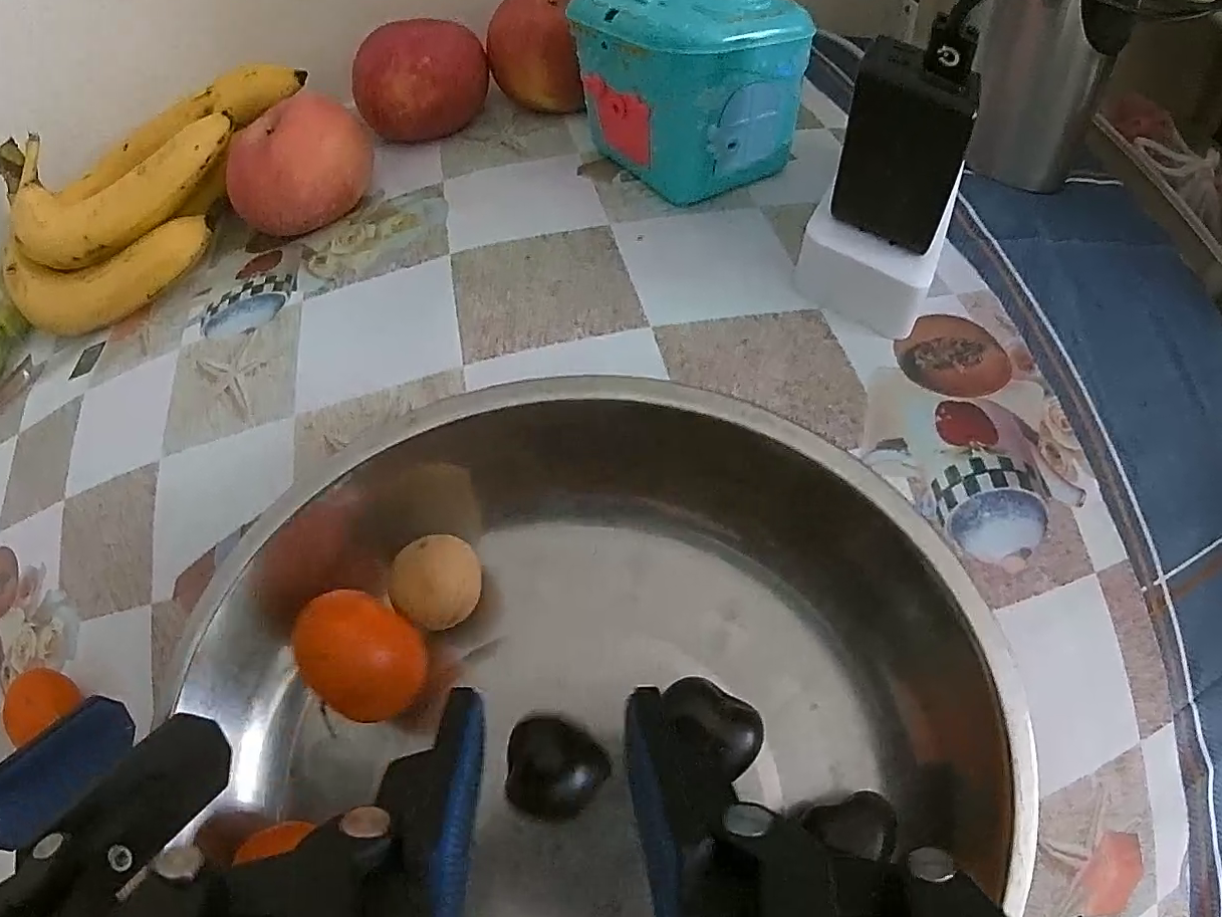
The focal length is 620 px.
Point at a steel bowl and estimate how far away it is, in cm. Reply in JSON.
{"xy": [934, 583], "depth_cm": 12.8}
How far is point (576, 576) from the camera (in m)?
0.173
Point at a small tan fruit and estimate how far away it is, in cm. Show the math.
Location: (434, 580)
Edge pixels: (409, 543), (465, 621)
Span in pixels = sqrt((465 - 409)^2 + (621 - 543)^2) = 96 px
Physical span ≈ 2.5 cm
Distance from the camera = focal length * physical span / span in pixels = 620 * 2.5 / 96 = 16.1 cm
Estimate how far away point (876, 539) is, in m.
0.138
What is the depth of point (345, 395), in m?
0.209
